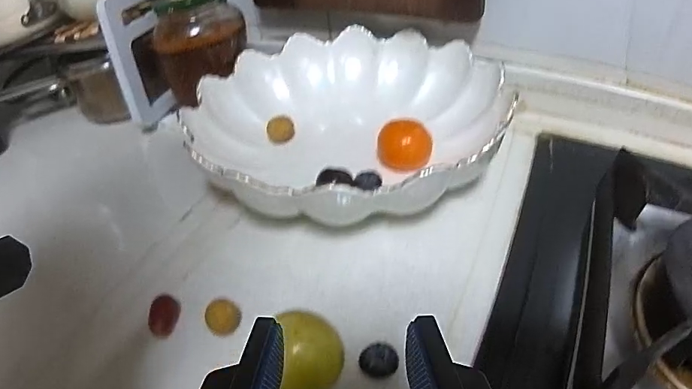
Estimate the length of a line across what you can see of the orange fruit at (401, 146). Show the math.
Actual size ≈ 4.5 cm
Edge pixels: (376, 146), (432, 146)
Size in the image = 432 − 376 = 56 px
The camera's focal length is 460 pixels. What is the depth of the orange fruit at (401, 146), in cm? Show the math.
Distance = focal length × actual size / size in the image = 460 × 4.5 / 56 = 37.0 cm
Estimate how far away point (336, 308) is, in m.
0.29
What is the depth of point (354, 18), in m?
0.50
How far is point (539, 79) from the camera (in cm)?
43.2
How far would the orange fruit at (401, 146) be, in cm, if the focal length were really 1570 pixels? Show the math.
Distance = focal length × actual size / size in the image = 1570 × 4.5 / 56 = 126.2 cm
